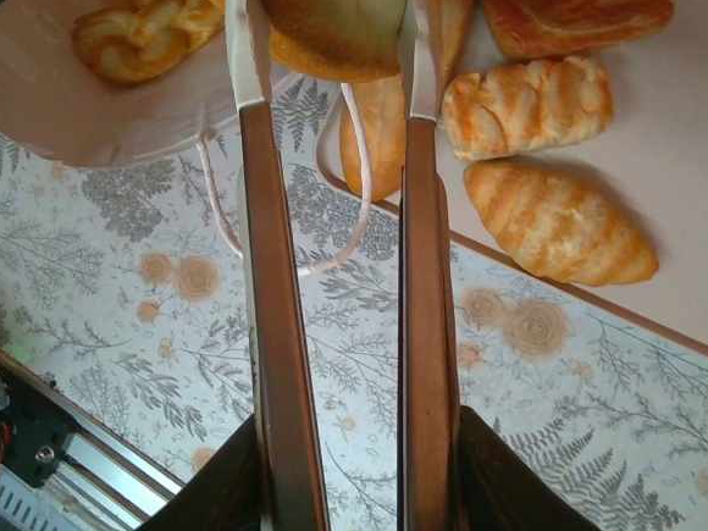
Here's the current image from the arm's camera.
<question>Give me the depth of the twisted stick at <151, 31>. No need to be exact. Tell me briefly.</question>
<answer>In this image, the depth of the twisted stick at <151, 31> is roughly 12 inches.</answer>
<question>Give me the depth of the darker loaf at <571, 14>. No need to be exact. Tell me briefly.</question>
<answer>In this image, the depth of the darker loaf at <571, 14> is roughly 13 inches.</answer>
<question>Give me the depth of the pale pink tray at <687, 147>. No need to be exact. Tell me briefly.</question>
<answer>In this image, the depth of the pale pink tray at <687, 147> is roughly 13 inches.</answer>
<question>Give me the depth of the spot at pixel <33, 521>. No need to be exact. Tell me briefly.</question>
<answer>In this image, the depth of the spot at pixel <33, 521> is roughly 17 inches.</answer>
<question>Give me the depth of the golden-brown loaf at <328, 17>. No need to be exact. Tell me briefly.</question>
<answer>In this image, the depth of the golden-brown loaf at <328, 17> is roughly 5 inches.</answer>
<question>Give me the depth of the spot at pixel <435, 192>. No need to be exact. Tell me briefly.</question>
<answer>In this image, the depth of the spot at pixel <435, 192> is roughly 4 inches.</answer>
